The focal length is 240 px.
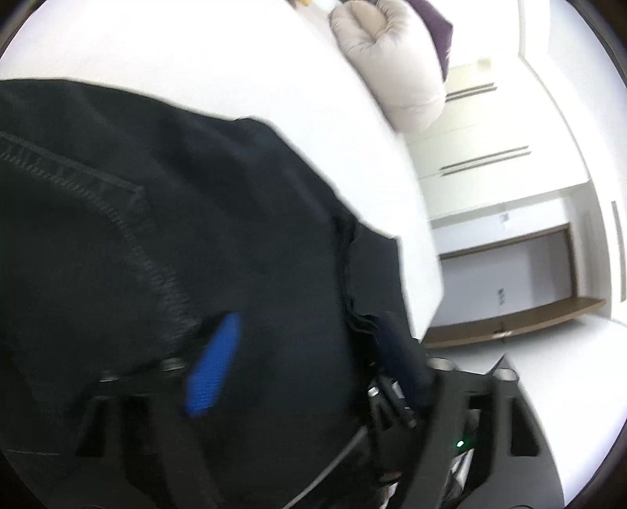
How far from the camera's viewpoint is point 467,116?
1914mm

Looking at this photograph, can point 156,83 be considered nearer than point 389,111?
Yes

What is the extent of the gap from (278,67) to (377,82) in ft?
2.588

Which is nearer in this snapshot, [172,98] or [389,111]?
[172,98]

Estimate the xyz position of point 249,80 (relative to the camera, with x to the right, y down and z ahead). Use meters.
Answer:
(-0.072, -0.217, 0.238)

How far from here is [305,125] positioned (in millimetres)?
326

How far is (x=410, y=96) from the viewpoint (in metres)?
0.890

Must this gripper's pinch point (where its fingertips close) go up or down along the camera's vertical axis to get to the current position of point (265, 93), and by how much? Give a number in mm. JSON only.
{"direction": "up", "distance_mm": 244}

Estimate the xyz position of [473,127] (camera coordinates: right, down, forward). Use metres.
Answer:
(1.822, -1.394, 1.904)

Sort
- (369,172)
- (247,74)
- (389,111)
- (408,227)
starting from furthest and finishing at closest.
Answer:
(389,111) > (408,227) > (369,172) > (247,74)

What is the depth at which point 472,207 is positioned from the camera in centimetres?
207.6

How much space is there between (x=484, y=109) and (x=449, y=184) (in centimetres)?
107.0

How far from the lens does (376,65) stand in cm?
74.1

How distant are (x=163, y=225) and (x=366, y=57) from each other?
1.060 metres

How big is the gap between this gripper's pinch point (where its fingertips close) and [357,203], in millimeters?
333

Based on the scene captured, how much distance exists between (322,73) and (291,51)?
12.5 cm

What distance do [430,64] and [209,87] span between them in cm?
113.9

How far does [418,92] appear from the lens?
867 millimetres

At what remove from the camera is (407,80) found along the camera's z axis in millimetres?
799

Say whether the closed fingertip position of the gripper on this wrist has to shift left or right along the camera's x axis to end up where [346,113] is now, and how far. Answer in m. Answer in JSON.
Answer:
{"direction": "right", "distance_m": 0.096}

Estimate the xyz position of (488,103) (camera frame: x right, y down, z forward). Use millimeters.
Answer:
(2033, -1708, 1732)

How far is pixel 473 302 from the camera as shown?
253.1 cm

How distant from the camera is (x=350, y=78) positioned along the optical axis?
0.693 meters

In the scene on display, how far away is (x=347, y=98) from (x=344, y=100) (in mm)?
49

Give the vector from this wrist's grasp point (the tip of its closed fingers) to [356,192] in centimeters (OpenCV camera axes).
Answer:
(9.2, -15.1, 30.1)

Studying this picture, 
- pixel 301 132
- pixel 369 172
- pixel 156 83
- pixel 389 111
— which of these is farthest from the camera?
pixel 389 111

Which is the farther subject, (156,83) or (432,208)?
(432,208)
